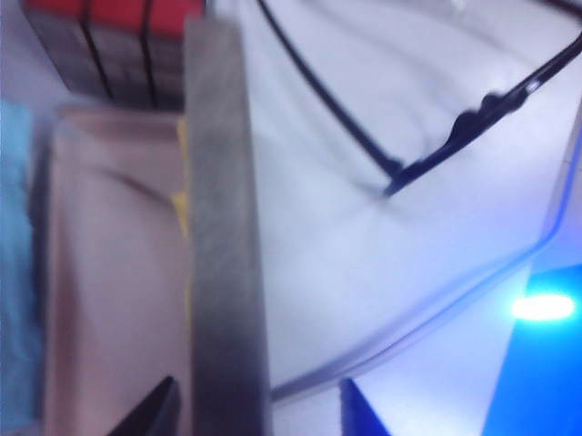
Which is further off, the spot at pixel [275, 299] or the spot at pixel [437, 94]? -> the spot at pixel [437, 94]
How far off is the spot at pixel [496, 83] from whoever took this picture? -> about 24.3 cm
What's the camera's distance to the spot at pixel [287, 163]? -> about 20.4 cm
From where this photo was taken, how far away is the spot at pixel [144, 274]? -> about 17.9 cm
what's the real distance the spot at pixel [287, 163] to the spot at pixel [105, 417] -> about 13.5 cm
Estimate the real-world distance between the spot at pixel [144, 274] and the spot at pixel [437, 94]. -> about 18.0 cm
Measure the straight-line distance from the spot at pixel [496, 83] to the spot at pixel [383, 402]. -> about 18.9 cm
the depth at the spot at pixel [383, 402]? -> about 19.4 cm
